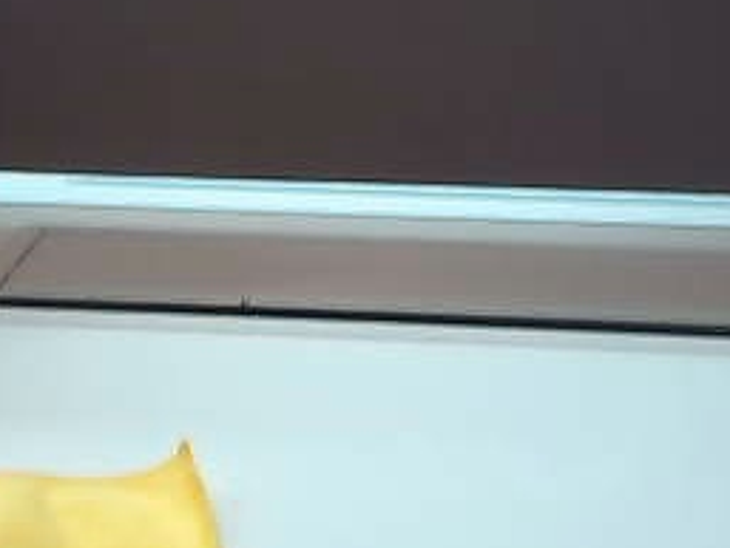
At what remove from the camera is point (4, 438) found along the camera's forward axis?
0.493m

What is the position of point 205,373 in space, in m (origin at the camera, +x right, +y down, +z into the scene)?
(-0.067, 0.042, 0.544)

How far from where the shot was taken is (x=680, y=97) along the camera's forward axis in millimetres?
672

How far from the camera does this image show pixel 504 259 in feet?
2.154

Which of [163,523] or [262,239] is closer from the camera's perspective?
[163,523]

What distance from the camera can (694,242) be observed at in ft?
2.227

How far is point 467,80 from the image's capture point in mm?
676

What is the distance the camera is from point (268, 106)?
2.262ft

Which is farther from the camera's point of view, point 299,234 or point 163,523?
point 299,234

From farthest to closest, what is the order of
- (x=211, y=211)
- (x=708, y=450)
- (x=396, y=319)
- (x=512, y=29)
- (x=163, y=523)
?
(x=211, y=211) > (x=512, y=29) > (x=396, y=319) > (x=708, y=450) > (x=163, y=523)

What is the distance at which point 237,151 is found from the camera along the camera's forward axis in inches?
27.63

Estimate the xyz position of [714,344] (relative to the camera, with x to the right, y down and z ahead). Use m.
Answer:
(0.153, 0.031, 0.571)

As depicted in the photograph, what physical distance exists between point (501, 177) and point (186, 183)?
0.173 m

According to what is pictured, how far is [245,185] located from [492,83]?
14.7 cm

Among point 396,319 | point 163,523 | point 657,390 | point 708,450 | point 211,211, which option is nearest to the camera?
point 163,523

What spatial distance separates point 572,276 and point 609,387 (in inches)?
4.46

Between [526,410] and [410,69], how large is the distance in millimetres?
231

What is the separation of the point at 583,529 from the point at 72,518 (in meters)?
0.172

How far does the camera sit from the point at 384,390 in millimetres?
530

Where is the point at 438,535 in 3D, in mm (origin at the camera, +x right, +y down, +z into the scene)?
(25, 88, 440)

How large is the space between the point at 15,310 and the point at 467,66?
26.1 cm

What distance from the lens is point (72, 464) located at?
18.77 inches

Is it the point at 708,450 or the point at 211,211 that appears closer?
the point at 708,450
